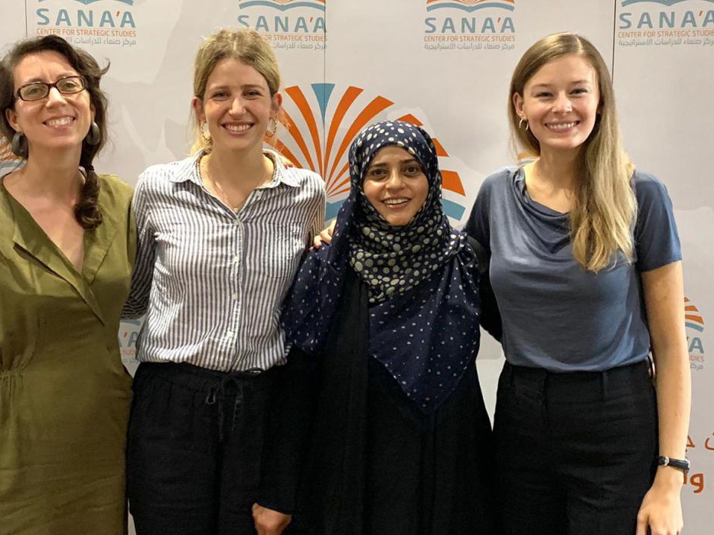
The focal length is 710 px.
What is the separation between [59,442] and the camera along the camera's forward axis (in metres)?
1.74

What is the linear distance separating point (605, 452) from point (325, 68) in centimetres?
171

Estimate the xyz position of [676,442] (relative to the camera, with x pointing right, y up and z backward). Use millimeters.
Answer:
(756, -416, -1706)

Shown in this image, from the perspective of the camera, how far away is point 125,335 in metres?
2.79

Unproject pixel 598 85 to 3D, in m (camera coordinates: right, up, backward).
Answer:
(0.59, 0.45, -1.77)

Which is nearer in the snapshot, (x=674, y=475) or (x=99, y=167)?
(x=674, y=475)

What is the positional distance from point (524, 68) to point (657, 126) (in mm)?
888

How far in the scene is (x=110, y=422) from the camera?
5.97 feet

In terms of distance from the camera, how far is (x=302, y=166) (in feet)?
8.97

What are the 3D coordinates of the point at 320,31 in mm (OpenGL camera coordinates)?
(-138, 885, -2655)

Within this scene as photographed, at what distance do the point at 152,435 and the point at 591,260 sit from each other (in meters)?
1.16

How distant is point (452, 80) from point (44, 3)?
1.47 m

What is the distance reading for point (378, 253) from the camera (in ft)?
5.86

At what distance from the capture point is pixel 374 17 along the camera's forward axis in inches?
104

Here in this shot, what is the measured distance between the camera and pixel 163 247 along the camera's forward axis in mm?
1874

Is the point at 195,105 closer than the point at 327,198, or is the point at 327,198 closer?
the point at 195,105

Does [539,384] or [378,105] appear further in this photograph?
[378,105]

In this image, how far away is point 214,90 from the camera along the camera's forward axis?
6.07 ft

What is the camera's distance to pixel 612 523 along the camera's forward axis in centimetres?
168

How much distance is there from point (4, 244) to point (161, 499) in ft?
2.42

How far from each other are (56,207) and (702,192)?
2.06 metres
